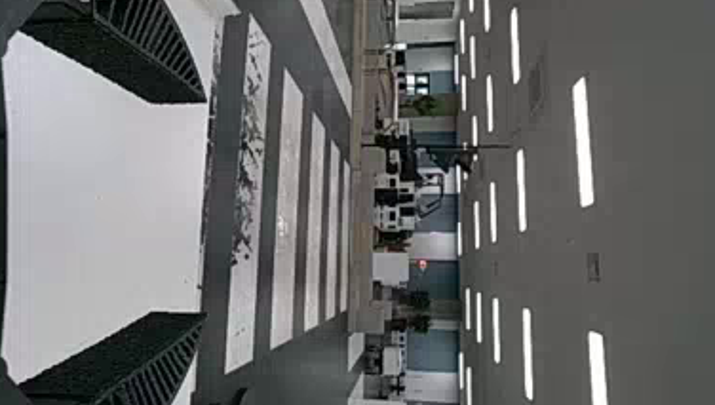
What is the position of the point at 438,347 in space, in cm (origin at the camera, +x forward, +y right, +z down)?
(1384.6, 271.2, 486.2)

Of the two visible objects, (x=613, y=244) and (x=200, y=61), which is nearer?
(x=200, y=61)

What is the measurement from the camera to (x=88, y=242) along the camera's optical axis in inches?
16.42

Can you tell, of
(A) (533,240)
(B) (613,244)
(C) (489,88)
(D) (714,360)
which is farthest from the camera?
(C) (489,88)

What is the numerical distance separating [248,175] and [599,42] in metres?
3.397

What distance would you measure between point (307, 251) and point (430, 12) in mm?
11463

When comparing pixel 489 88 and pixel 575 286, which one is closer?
pixel 575 286

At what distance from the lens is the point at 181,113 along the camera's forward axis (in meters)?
0.587

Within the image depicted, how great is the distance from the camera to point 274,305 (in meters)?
3.183

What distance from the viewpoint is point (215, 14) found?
0.679m

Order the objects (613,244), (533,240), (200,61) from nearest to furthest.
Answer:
(200,61) < (613,244) < (533,240)

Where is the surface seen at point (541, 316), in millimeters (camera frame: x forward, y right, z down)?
(5463, 2429, 1513)

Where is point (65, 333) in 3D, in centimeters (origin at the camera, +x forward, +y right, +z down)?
(38.9, -28.0, 12.6)

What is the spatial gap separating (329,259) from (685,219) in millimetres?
3556

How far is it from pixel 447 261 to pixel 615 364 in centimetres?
1090.3

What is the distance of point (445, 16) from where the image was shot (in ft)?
42.945

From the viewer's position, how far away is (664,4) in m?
2.811

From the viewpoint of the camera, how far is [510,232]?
7.211 meters

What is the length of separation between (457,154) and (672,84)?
3.958 meters

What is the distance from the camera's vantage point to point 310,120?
4248 mm

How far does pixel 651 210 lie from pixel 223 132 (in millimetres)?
2925

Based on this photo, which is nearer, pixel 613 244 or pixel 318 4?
pixel 613 244

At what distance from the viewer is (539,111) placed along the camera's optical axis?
5.629 metres
